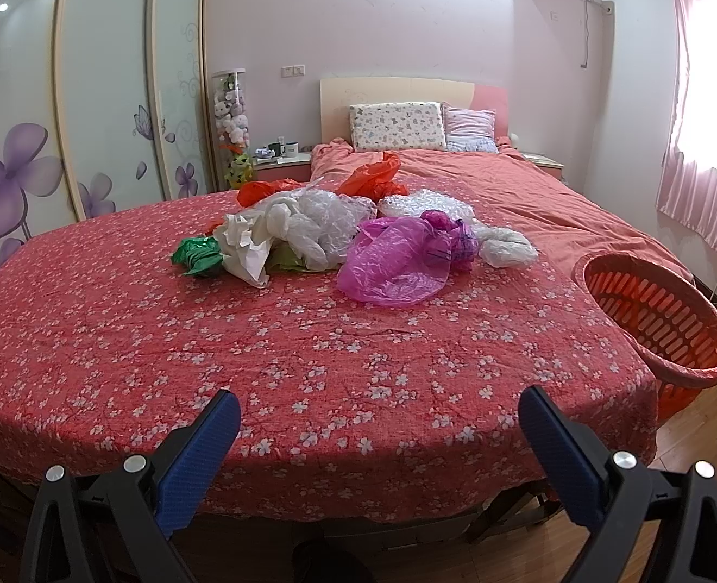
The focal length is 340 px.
Query: What's the front-to-back distance from the spot at pixel (x=131, y=394) to the spot at pixel (x=451, y=95), relative to the camera in m?
Result: 2.00 meters
Query: Along the optical axis, what's the offset from the spot at pixel (x=483, y=41) to the spot at pixel (x=523, y=119) in m?
Result: 0.39 meters
Query: If you stretched a string from the spot at pixel (x=321, y=88) straight to the spot at pixel (x=131, y=394), how long would it be in m?
Result: 2.52 meters
Query: depth from camera for the spot at pixel (x=321, y=88)
Give it in m.
Result: 2.17 meters
